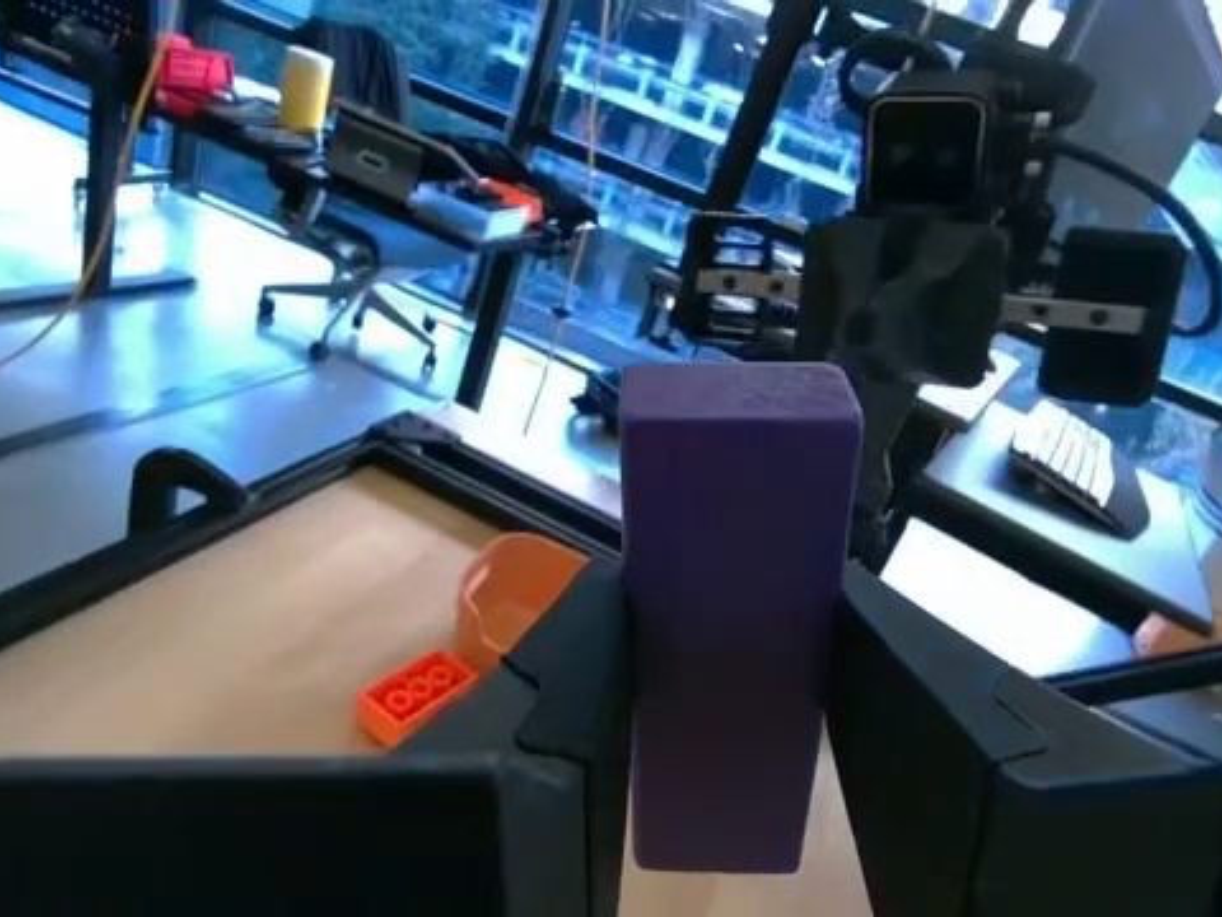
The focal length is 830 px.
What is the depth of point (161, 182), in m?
3.675
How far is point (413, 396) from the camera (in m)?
2.985
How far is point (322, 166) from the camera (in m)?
2.034
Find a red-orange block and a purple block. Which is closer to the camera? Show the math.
Red-orange block: at (400, 701), depth ≈ 46.3 cm
Purple block: at (739, 431), depth ≈ 8.6 cm
Comparison: 8.6 < 46.3
Closer: purple block
